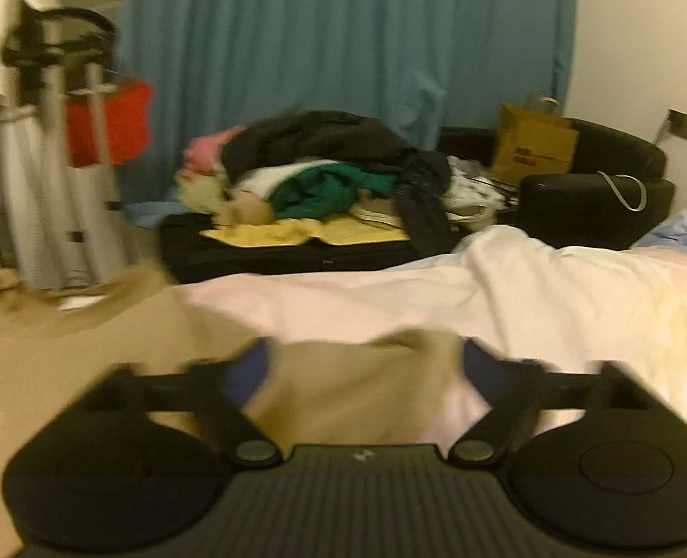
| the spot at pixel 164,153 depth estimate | 1.09 m. |
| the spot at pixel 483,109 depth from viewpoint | 1.25 m. |
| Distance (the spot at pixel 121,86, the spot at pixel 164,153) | 0.34 m. |
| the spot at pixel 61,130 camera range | 0.60 m. |
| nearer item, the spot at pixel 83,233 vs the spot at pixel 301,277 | The spot at pixel 301,277. |
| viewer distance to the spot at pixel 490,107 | 1.25 m. |
